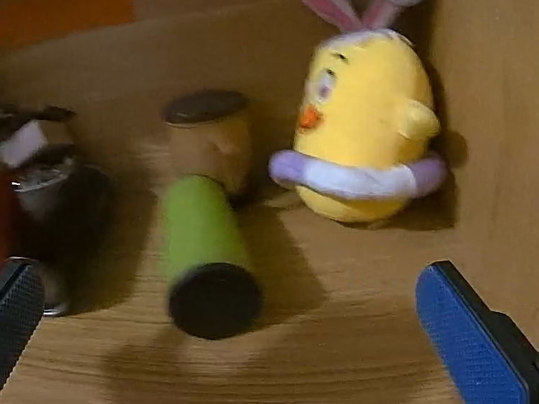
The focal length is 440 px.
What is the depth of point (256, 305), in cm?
29.0
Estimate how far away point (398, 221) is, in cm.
40.2
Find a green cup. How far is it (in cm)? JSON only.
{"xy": [215, 295], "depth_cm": 28.3}
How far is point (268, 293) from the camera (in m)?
0.34
